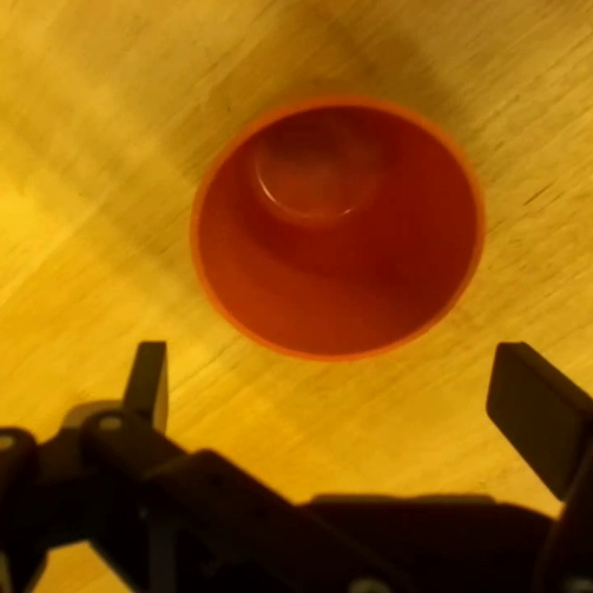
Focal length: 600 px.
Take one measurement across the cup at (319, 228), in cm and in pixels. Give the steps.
Physical size ≈ 7.6 cm
Endpoints: (191, 228), (483, 228)
Size in pixels = 483 - 191 = 292 px
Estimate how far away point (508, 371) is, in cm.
15.3
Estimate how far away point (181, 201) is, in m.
0.249
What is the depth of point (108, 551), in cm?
11.2
